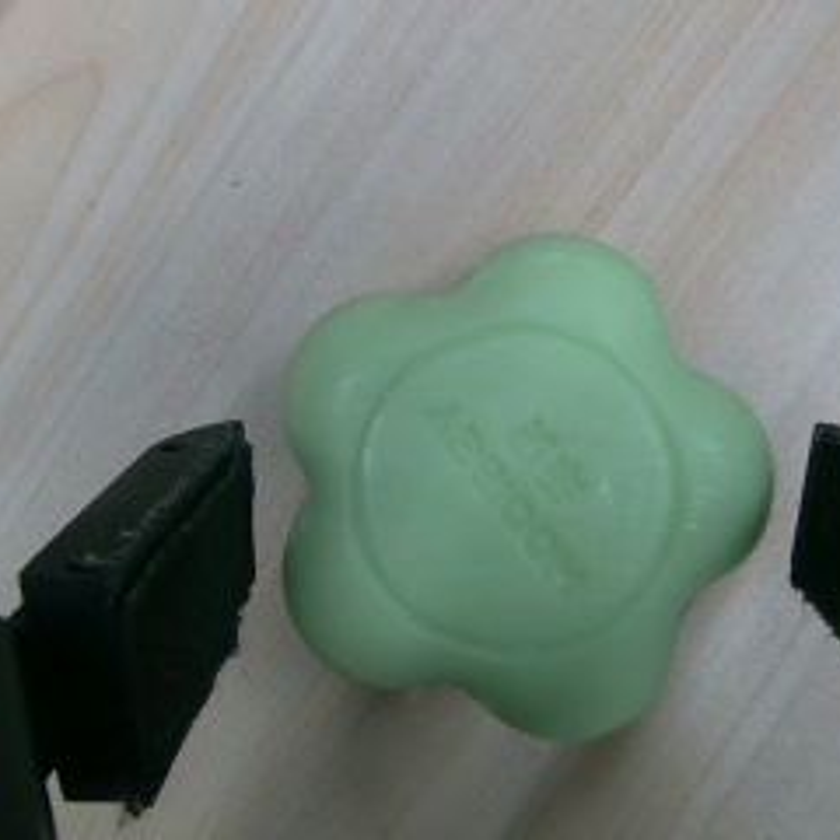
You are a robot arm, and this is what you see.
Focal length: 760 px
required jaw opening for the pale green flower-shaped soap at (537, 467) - 5.5 cm
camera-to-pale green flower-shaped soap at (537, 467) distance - 8.8 cm
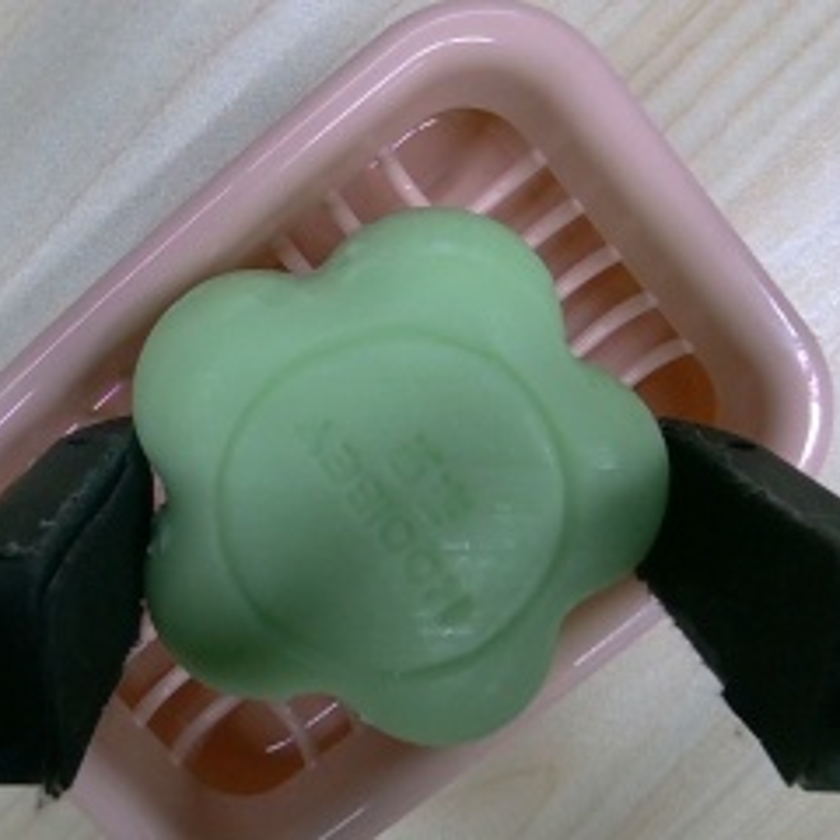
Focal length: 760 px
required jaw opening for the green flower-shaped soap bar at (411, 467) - 5.6 cm
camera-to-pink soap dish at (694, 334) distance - 10.9 cm
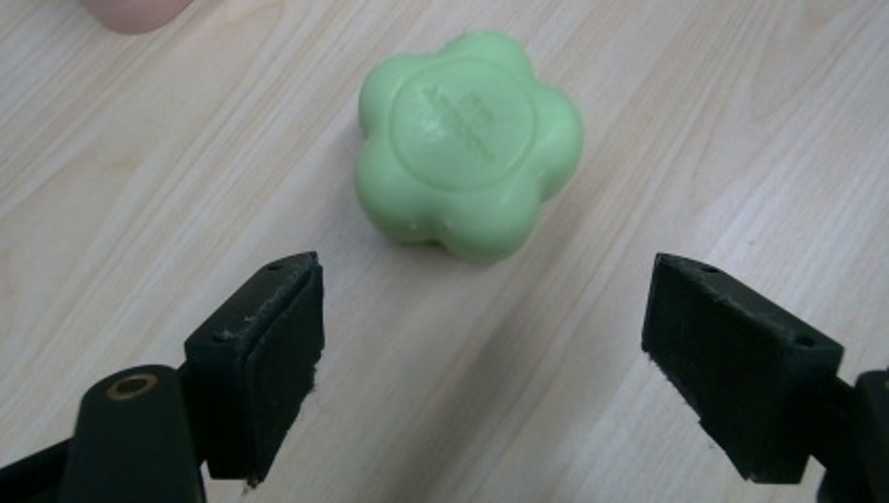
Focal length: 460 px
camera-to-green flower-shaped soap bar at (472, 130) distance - 11.6 cm
